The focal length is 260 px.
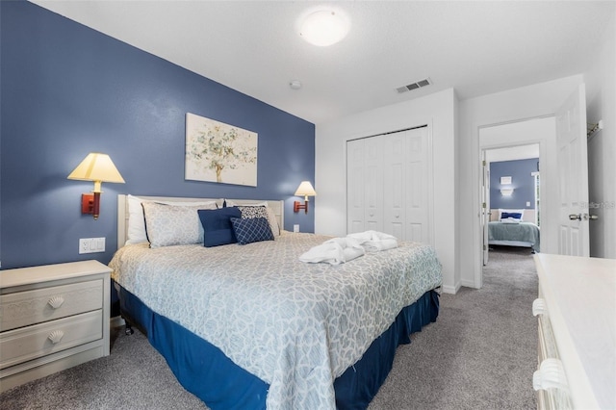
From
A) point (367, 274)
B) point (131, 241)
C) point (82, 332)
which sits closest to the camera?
point (367, 274)

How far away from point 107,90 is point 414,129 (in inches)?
137

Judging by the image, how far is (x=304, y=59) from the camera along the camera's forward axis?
265cm

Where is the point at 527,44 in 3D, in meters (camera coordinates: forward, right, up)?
(2.40, 1.99, 1.45)

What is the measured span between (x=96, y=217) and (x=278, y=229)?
173cm

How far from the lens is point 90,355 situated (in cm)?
182

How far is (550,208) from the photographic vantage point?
403 centimetres

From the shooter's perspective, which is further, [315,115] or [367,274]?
[315,115]

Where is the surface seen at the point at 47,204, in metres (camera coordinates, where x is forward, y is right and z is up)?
(2.01, -1.98, 0.00)

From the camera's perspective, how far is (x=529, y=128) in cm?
455

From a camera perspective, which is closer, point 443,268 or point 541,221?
point 443,268

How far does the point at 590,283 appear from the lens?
0.75 m

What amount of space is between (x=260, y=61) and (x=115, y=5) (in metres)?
1.19

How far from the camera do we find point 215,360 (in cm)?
129

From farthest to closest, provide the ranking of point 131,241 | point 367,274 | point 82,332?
point 131,241
point 82,332
point 367,274

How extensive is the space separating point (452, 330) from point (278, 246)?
5.42ft

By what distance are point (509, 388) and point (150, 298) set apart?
2251 millimetres

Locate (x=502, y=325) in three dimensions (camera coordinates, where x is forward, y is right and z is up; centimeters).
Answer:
(236, 174, -108)

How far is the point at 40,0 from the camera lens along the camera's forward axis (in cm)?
195

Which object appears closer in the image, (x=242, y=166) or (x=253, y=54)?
(x=253, y=54)

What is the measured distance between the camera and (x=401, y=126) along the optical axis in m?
3.71

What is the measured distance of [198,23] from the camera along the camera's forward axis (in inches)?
85.5

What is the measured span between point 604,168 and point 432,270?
174 centimetres
